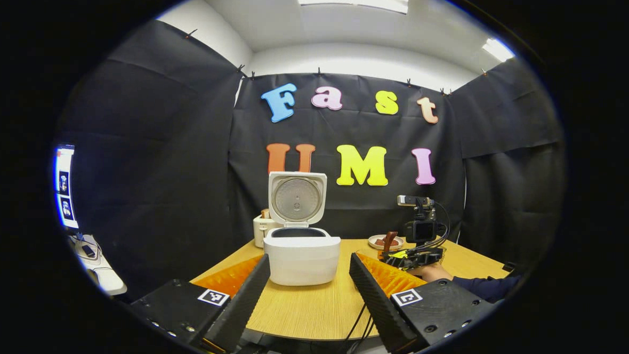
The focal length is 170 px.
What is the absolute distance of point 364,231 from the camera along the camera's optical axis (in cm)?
100.4

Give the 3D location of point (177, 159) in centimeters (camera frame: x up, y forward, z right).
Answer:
(11.1, 65.8, -70.5)

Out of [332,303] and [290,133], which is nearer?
[332,303]

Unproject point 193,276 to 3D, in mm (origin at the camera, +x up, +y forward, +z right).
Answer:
(-634, 617, -696)

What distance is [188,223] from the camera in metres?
0.690

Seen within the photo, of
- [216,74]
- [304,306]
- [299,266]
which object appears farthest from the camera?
[216,74]

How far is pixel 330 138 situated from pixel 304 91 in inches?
18.70

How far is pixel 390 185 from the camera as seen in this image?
103.7cm

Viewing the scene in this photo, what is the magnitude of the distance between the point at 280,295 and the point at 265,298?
44 millimetres

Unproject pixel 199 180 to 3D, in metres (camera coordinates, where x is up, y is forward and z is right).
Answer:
(-0.020, 0.789, -0.642)

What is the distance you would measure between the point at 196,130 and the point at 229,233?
29.53 inches

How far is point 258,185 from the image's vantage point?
1022 mm

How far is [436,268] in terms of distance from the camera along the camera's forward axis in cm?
22.6

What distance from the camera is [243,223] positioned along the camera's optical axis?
99.5cm

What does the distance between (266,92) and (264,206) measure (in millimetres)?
941

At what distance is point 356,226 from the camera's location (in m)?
1.009

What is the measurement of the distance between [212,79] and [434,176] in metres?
1.724

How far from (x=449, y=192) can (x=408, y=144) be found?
541 millimetres

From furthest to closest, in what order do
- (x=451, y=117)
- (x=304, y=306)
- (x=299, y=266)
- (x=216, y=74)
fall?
(x=451, y=117) > (x=216, y=74) > (x=299, y=266) > (x=304, y=306)

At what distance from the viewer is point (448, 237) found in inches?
37.41

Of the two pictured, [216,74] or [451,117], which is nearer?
[216,74]

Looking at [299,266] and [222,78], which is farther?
[222,78]

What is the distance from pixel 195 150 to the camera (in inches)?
30.35
